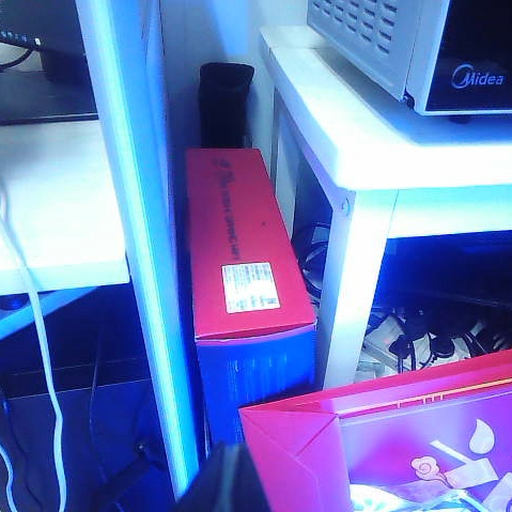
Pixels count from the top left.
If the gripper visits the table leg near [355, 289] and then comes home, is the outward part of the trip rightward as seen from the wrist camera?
Yes.
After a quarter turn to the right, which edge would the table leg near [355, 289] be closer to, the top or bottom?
Bottom.
